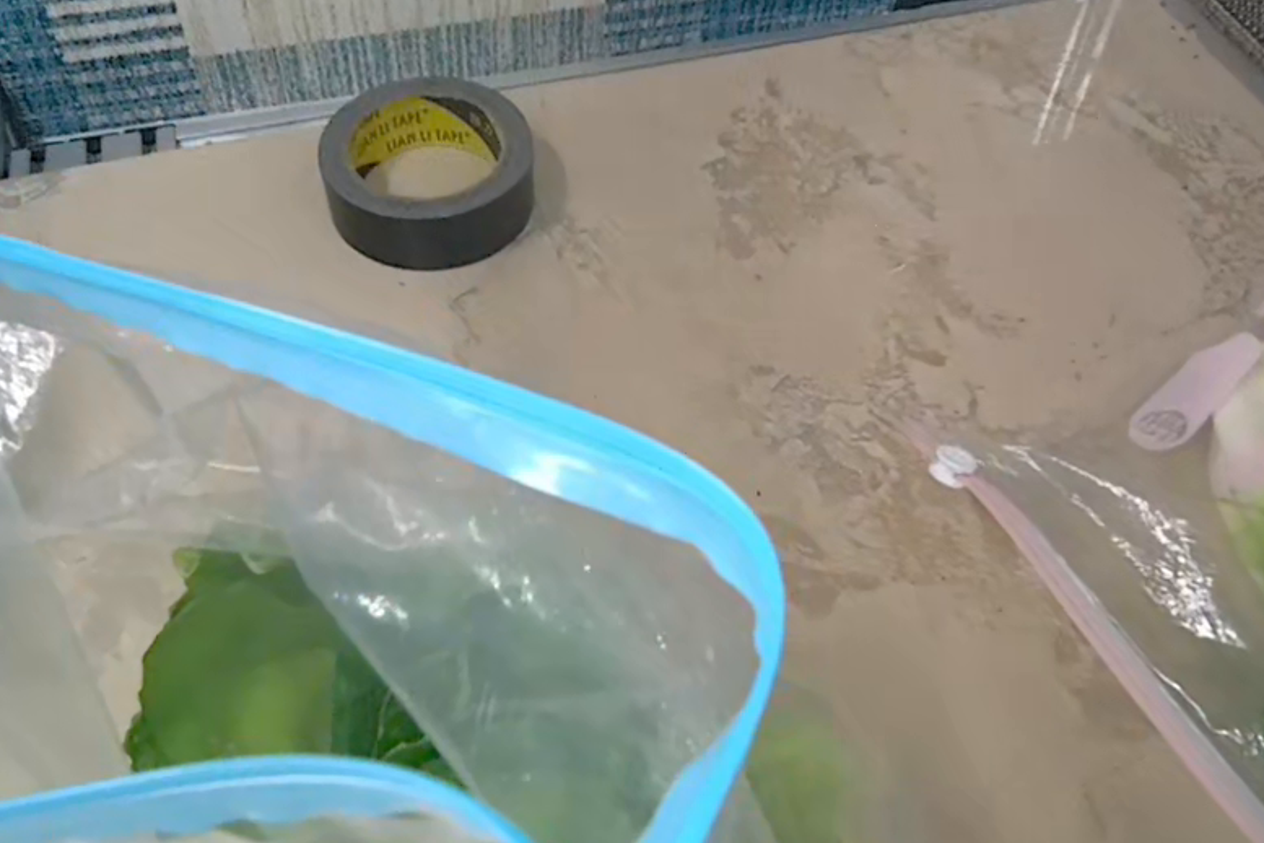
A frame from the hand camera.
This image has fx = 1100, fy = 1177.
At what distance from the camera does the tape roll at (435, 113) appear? The range from the camera to the tape roll at (435, 113) is 0.58 metres.
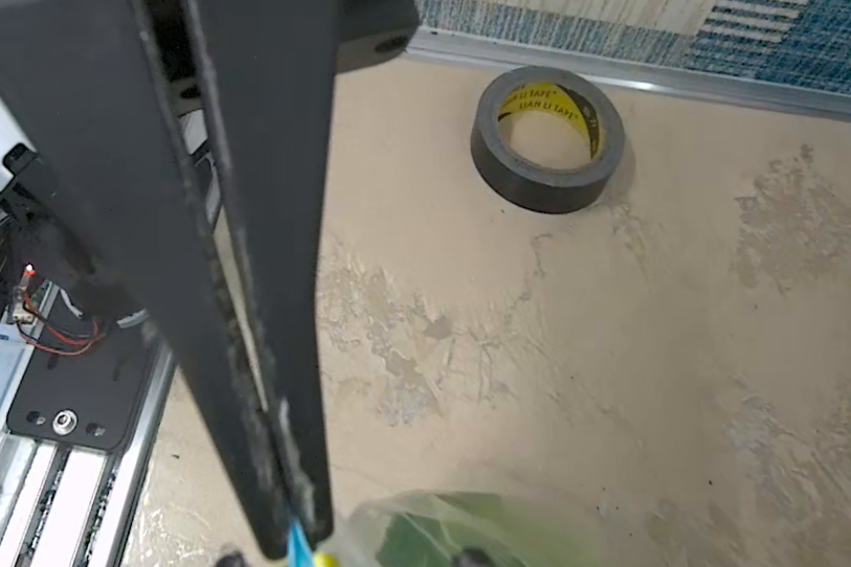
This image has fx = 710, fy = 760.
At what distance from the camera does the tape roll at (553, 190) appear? The range from the camera to the tape roll at (553, 190) is 0.49 metres.
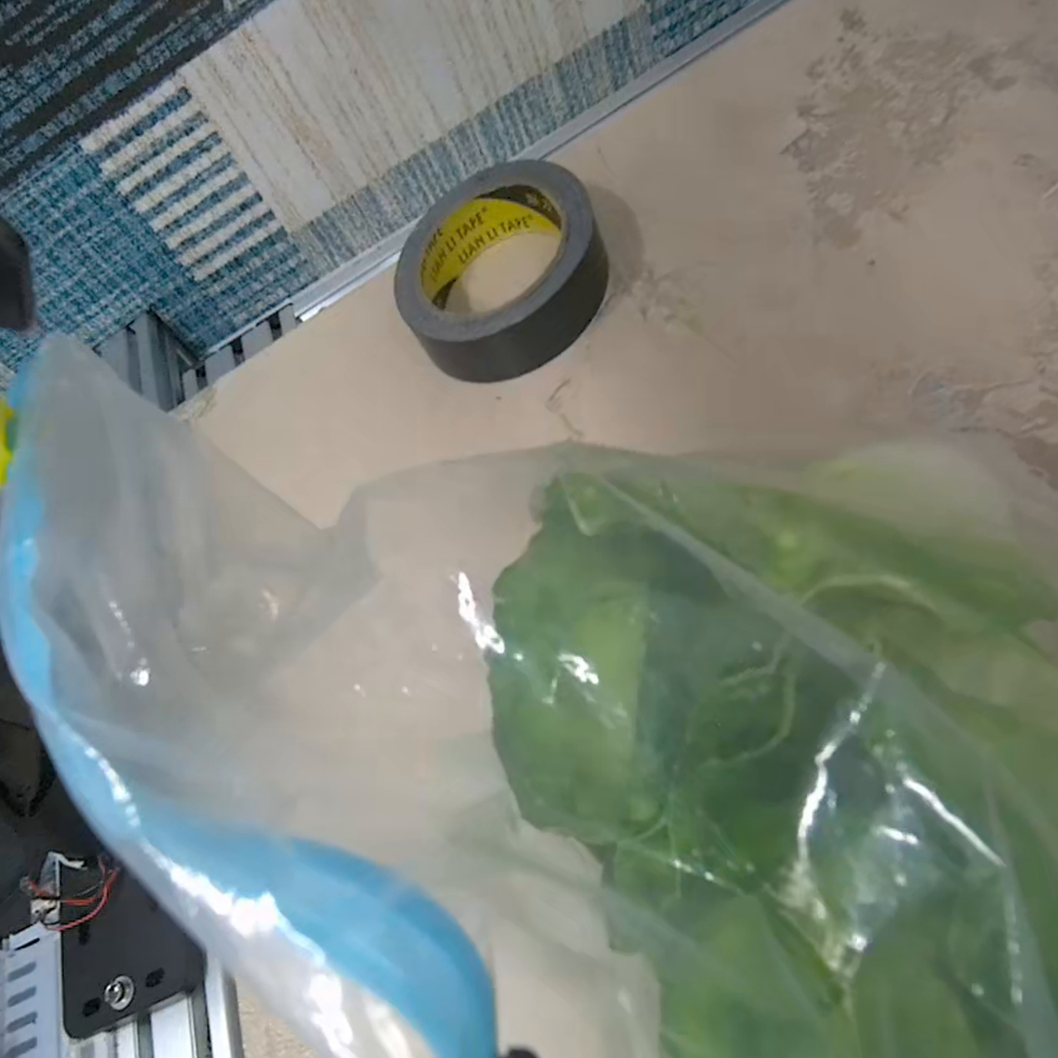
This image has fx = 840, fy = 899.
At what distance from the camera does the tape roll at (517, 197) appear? The range from the camera to the tape roll at (517, 197) is 0.44 metres.
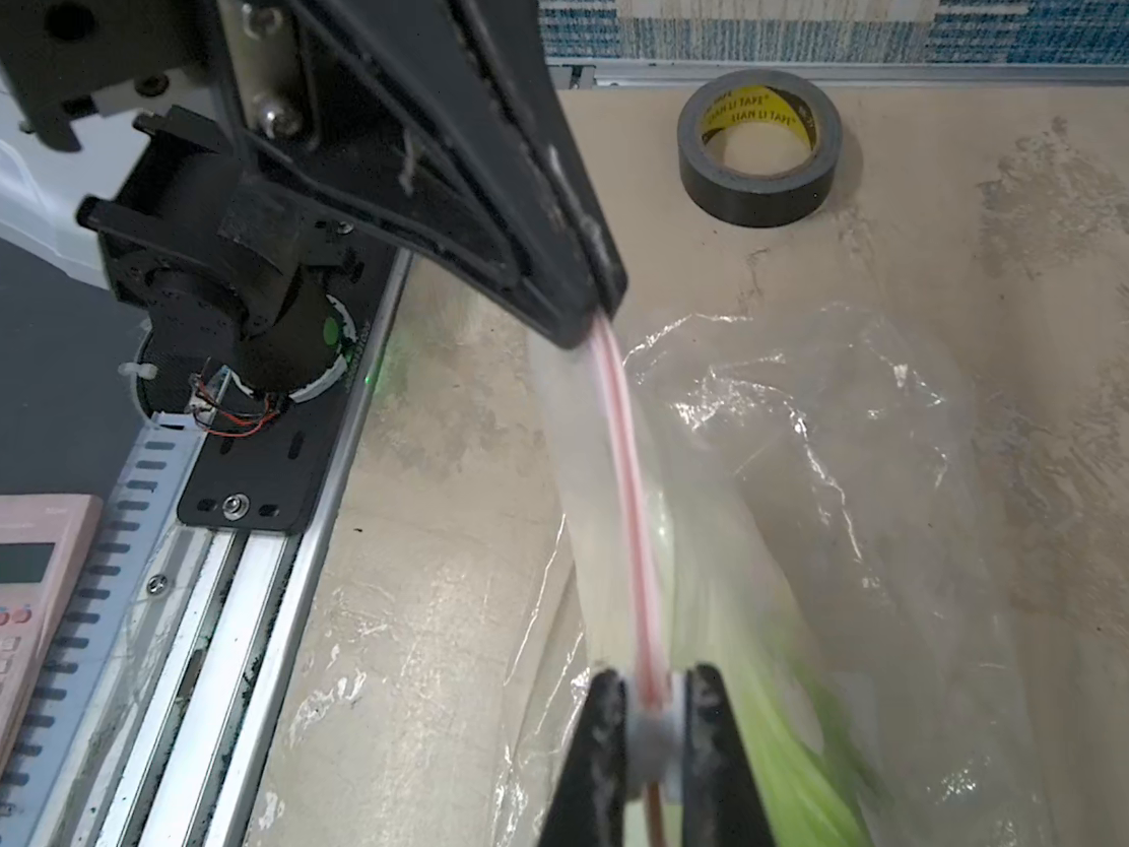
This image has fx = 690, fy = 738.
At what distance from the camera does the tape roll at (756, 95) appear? The range from the camera to the tape roll at (756, 95) is 0.47 metres.
